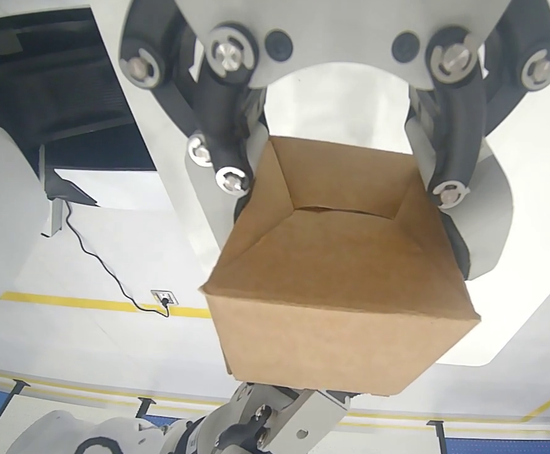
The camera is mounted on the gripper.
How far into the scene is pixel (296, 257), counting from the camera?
91 millimetres.
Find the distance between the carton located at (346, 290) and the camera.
81 millimetres.
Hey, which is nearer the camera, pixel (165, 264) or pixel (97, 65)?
Pixel (97, 65).
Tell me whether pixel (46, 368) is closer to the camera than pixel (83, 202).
No.
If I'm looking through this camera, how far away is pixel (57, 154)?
775 millimetres.
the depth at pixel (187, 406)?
2991 millimetres.
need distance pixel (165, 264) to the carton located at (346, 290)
1614 millimetres.
